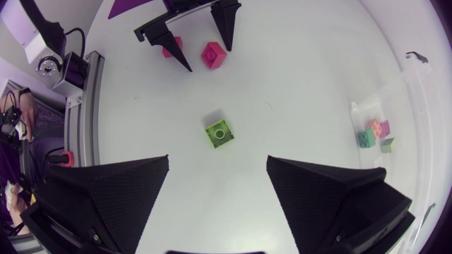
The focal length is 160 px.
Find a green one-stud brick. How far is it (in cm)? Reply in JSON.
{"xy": [219, 131], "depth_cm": 22.2}
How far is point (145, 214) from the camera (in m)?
0.065
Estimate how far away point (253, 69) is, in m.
0.256
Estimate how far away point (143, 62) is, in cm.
26.9
